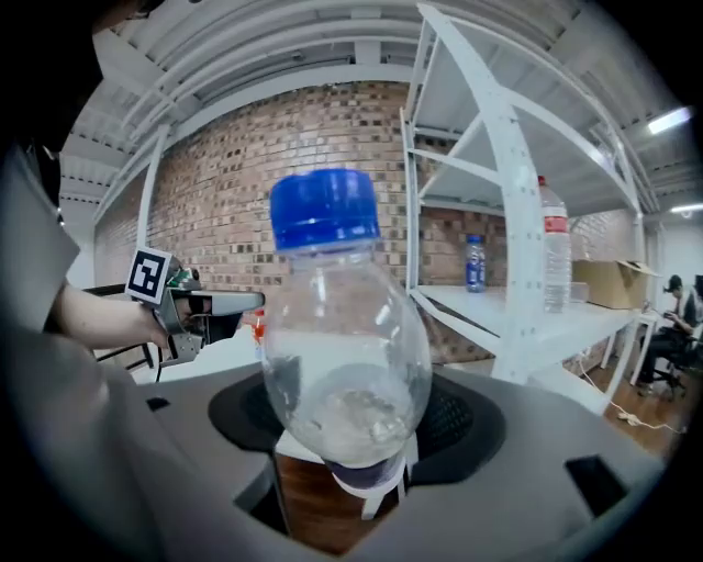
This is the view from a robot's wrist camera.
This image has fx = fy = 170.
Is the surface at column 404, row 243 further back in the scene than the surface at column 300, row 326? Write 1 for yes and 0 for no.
1
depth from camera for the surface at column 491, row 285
about 29.5 inches
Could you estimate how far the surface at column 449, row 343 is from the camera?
about 30.8 inches
